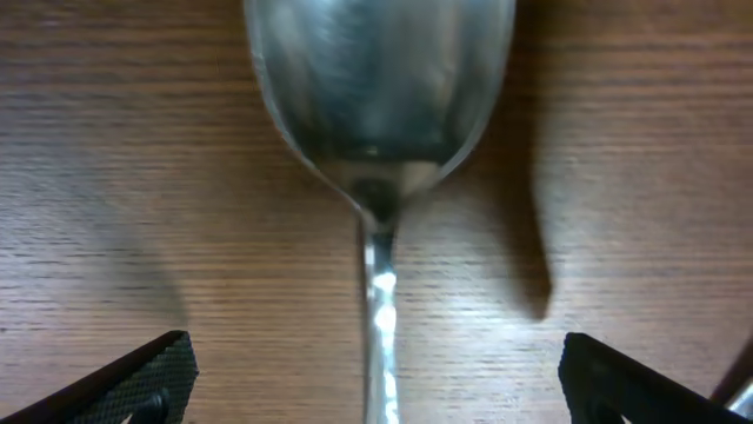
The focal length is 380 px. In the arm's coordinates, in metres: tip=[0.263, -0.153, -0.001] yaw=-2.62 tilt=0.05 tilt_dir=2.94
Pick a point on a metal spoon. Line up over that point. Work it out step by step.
Metal spoon: at (377, 118)
Spot straight below the gripper: (371, 322)
Error right in the image ≈ 0.000 m
Error up in the image ≈ 0.059 m
Image right, in the arm's axes = (cos(yaw), sin(yaw)) = (cos(-2.62), sin(-2.62)) = (-0.867, -0.498)
Image up, in the arm's axes = (-sin(yaw), cos(yaw)) = (0.498, -0.867)
Move = error right * image right + error up * image up = 0.000 * (-0.867, -0.498) + 0.059 * (0.498, -0.867) = (0.029, -0.051) m
Target = tip + move = (0.263, -0.153) + (0.029, -0.051) = (0.292, -0.204) m
Length of the move = sqrt(0.029^2 + (-0.051)^2) = 0.059 m
Lined up to begin with (within 0.02 m)? 0.059 >= 0.02, so no
